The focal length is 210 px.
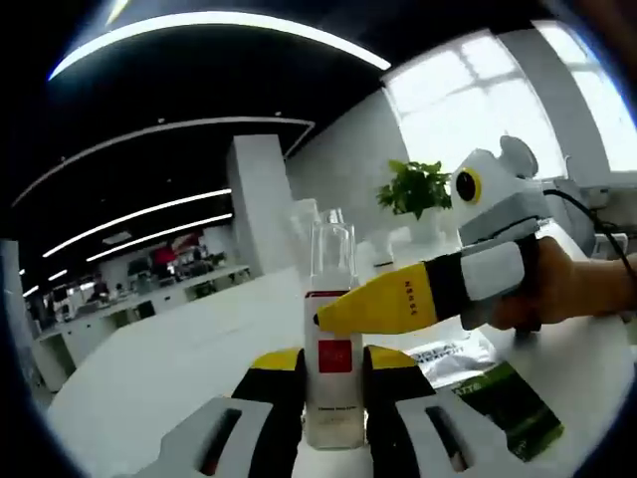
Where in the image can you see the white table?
(149, 358)

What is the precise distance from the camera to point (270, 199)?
2740 mm

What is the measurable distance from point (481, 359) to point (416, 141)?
8.034ft

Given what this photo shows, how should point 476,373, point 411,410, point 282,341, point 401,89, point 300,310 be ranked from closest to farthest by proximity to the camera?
point 411,410, point 476,373, point 282,341, point 300,310, point 401,89

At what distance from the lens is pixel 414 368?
0.243ft

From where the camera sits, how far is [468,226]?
5.35 inches

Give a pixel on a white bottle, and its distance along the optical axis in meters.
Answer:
[332, 383], 0.083 meters

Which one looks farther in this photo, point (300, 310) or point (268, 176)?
point (268, 176)

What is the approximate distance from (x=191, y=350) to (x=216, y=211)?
14.812 feet

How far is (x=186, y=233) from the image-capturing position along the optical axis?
372.1cm

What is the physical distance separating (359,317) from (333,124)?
3.295 metres

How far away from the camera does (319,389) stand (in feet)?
0.270

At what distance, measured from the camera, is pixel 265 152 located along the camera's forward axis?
2.732 meters

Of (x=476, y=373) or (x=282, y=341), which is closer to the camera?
(x=476, y=373)

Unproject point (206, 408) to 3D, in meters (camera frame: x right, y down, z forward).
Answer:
(-0.041, 0.053, 0.047)

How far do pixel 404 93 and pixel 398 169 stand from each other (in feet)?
6.282

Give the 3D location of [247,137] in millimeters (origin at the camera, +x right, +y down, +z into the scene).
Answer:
(-1172, -1635, 2579)

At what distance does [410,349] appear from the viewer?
0.187 meters

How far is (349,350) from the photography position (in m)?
0.090

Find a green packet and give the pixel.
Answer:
(508,406)
